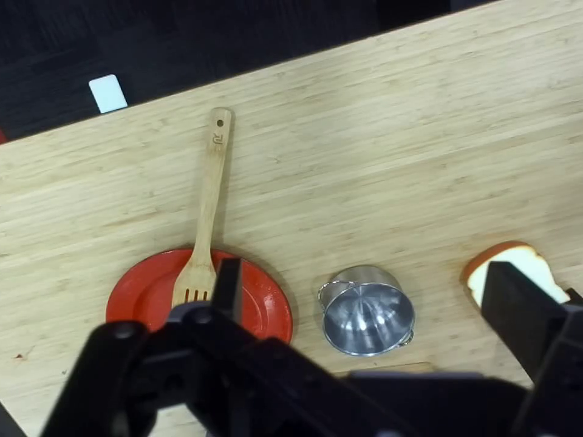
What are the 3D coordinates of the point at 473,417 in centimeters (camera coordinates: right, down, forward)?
(3.4, 3.8, 8.5)

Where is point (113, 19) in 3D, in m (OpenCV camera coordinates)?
(-0.470, -0.528, 1.171)

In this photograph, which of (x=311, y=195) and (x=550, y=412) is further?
(x=311, y=195)

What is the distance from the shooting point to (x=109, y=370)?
9.2 cm

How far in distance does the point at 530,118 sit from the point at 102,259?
0.569 metres

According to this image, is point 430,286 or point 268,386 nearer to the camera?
point 268,386

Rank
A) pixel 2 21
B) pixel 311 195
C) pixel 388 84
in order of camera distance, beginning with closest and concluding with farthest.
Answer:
pixel 388 84
pixel 311 195
pixel 2 21

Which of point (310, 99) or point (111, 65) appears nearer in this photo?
point (310, 99)

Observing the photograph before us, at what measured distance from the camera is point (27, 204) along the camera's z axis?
551mm

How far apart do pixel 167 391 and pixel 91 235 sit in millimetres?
520

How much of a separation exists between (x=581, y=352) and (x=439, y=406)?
0.034 metres

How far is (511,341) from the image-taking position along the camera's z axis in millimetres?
142

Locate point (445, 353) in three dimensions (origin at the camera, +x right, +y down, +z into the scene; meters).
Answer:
(0.238, 0.209, 0.694)

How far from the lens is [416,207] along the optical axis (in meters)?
0.580

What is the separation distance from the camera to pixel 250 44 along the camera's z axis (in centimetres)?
122.2

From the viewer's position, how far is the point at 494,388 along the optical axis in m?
0.093

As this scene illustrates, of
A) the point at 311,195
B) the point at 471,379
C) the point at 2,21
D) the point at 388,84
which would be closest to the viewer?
the point at 471,379

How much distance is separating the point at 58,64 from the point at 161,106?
914 mm

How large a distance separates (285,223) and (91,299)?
297 mm

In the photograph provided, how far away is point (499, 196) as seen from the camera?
57.8 centimetres

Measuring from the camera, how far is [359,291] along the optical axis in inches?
23.45

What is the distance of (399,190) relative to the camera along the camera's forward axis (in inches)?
22.40

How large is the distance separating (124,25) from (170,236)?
2.789ft
